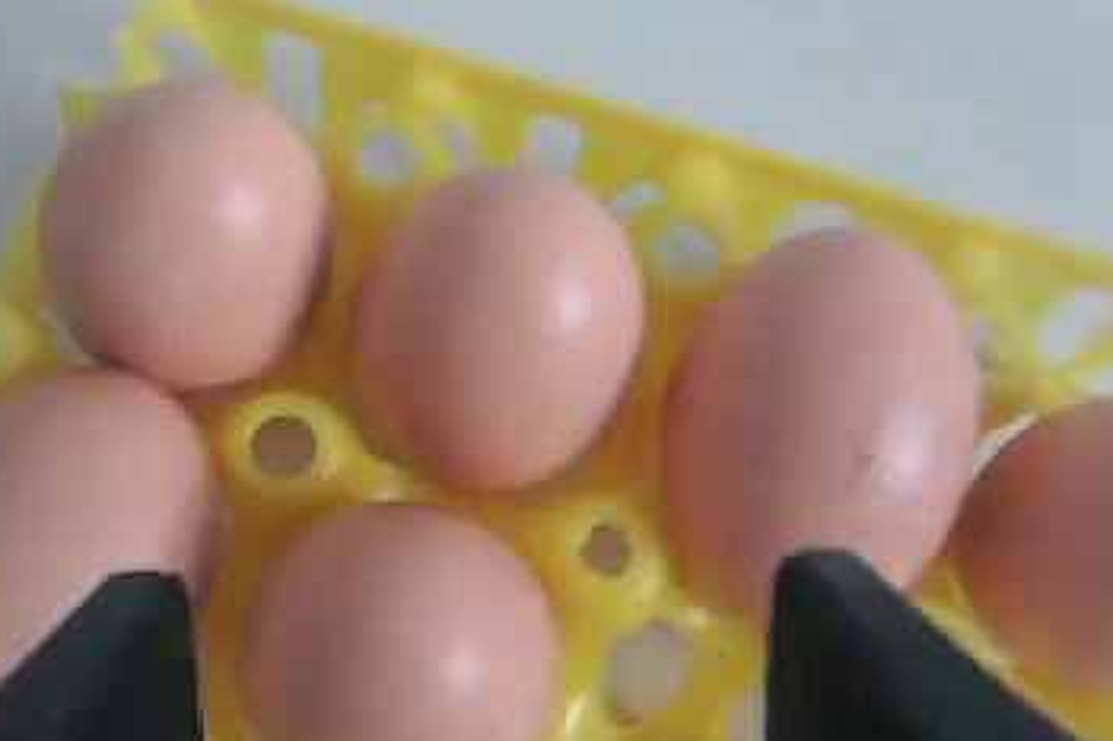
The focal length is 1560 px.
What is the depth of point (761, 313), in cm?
21.0
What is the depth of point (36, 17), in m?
0.293
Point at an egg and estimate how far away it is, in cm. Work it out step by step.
Location: (395, 659)
Opposite edges: (246, 667), (561, 667)
Apparent size = 561 - 246 = 315 px
Actual size ≈ 4.1 cm
Distance from the camera = focal length · actual size / apparent size = 1560 · 4.1 / 315 = 20.3 cm
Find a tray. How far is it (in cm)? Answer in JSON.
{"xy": [198, 23], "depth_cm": 26.4}
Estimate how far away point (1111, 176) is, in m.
0.302
